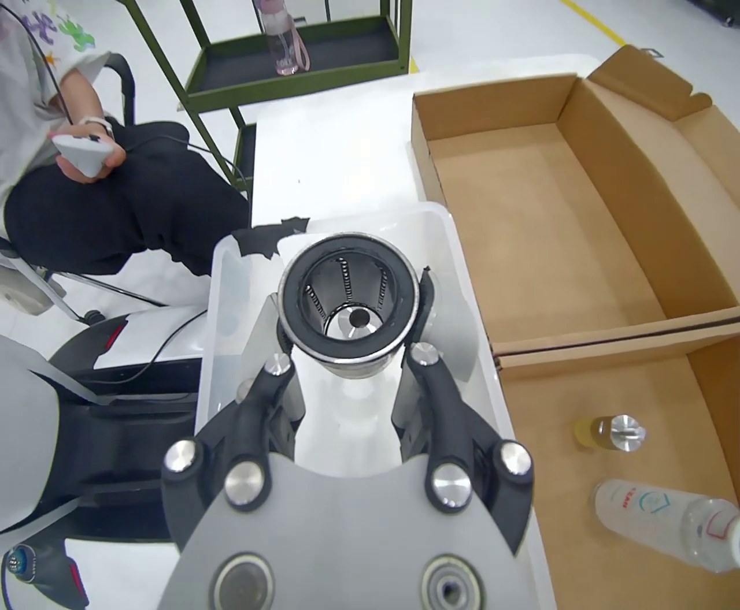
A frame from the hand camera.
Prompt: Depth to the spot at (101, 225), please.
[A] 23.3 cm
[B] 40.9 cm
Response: [B] 40.9 cm

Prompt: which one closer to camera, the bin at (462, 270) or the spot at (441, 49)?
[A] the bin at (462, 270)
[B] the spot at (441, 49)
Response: [A] the bin at (462, 270)

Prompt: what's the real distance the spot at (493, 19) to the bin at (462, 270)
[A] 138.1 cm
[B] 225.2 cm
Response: [B] 225.2 cm

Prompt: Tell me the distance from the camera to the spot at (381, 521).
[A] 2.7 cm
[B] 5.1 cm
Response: [B] 5.1 cm

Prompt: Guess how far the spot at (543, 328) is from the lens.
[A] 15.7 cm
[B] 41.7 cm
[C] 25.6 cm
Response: [C] 25.6 cm

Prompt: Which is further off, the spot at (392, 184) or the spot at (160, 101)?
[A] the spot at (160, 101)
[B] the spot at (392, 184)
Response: [A] the spot at (160, 101)

